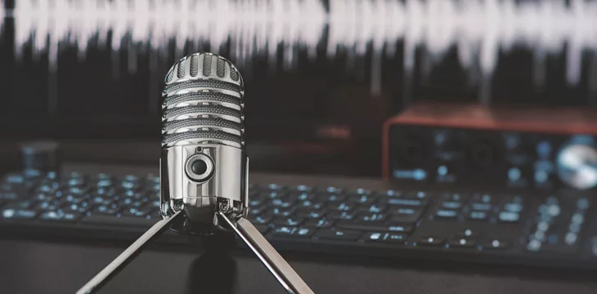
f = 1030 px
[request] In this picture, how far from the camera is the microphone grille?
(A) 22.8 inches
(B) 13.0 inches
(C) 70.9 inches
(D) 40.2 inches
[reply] A
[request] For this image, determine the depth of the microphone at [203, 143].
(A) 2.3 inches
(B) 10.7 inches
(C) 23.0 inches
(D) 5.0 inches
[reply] C
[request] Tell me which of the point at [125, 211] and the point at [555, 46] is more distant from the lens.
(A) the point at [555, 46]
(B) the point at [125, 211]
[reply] A
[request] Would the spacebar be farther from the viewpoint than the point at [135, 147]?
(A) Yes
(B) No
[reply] B
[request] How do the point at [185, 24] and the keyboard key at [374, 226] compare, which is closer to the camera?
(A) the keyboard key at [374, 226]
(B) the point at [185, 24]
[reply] A
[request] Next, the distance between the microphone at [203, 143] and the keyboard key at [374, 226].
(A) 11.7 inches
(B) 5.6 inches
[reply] B
